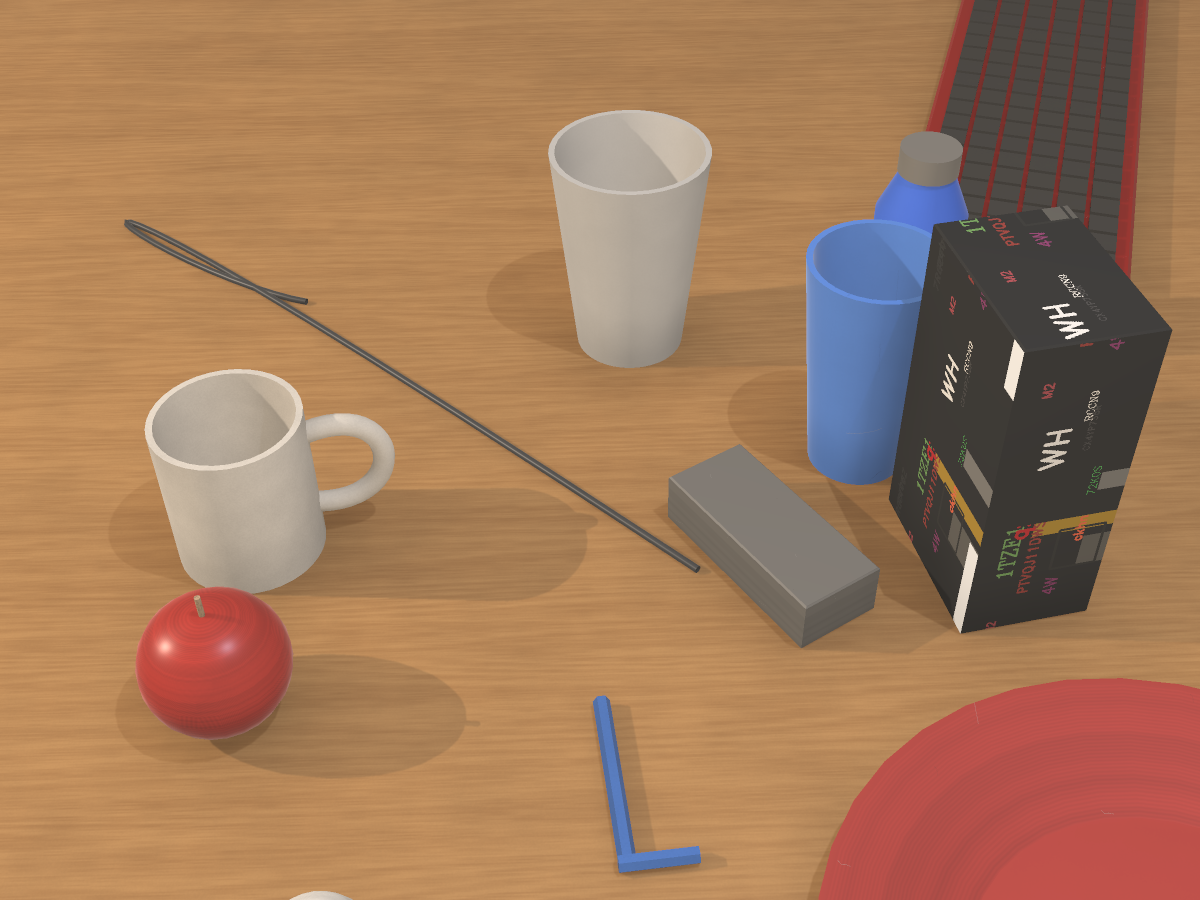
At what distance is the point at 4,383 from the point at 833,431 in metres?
0.433

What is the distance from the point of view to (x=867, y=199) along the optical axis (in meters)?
0.908

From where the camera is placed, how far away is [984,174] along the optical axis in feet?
2.938

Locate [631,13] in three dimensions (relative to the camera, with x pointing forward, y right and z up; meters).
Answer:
(1.099, 0.023, 0.322)

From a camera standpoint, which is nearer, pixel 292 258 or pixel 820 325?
pixel 820 325

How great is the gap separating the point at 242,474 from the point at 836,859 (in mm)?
286

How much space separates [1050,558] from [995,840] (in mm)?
127

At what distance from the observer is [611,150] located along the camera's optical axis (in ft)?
2.531

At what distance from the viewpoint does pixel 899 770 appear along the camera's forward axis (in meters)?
0.571

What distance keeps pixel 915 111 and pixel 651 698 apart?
524 millimetres

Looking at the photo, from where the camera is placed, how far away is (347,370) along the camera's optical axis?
790 mm

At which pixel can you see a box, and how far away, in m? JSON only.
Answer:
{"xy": [1021, 413], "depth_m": 0.564}

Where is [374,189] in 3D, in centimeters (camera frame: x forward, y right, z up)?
(92.3, -14.0, 16.1)

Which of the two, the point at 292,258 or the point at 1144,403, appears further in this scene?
the point at 292,258

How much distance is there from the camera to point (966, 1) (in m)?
1.076

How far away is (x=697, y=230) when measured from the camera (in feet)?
2.457

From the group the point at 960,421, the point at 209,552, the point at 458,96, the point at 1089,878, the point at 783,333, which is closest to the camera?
the point at 1089,878

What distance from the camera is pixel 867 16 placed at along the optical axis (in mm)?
1091
